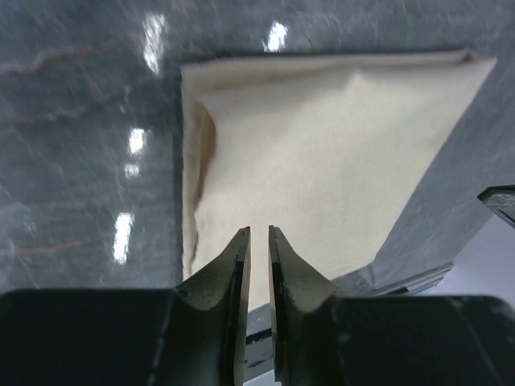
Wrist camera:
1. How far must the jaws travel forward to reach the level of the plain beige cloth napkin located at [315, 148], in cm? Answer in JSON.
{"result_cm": 8.3}
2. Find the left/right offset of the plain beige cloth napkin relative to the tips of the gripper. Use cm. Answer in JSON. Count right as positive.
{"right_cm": 3.9}
